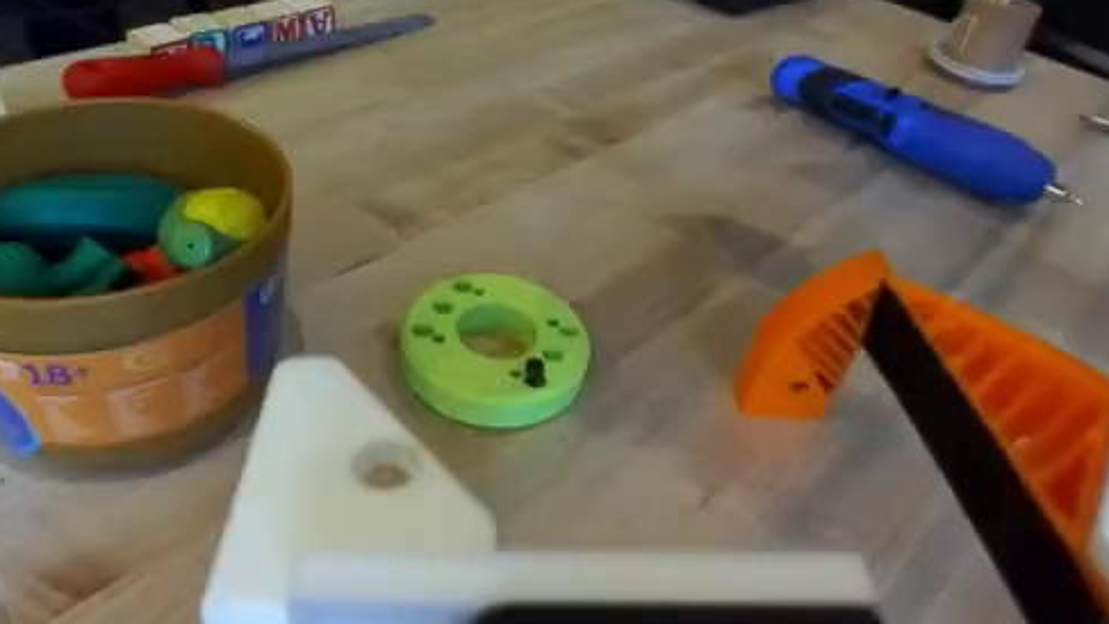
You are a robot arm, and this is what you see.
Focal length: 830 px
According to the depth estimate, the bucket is 11.1 inches from the camera.
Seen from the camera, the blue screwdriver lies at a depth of 22.5 inches.
